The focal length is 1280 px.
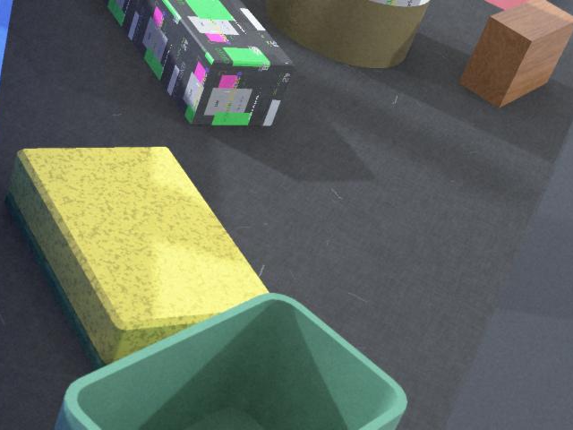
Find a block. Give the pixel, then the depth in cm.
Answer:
(517, 51), 72.0 cm

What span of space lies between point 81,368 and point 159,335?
3.0 centimetres

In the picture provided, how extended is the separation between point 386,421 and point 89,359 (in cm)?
11.6

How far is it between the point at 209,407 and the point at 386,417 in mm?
73

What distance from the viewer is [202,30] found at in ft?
2.00

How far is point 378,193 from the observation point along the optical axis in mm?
613

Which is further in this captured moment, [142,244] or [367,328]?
[367,328]

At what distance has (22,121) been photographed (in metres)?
0.56

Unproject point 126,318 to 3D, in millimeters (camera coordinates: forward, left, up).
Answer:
(434, 54, -35)

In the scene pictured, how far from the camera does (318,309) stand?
52.1cm

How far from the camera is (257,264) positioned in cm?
53.2

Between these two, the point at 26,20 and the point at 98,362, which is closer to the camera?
the point at 98,362

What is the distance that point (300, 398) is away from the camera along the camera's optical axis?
434 mm

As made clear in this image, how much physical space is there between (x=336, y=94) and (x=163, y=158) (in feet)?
0.59

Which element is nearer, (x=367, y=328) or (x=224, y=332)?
(x=224, y=332)

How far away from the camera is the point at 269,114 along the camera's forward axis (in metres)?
0.62

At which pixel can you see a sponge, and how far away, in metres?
[125,245], 0.467 metres

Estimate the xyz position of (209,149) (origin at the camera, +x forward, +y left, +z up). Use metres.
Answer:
(0.594, 0.036, 0.030)

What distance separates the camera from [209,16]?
0.62 metres
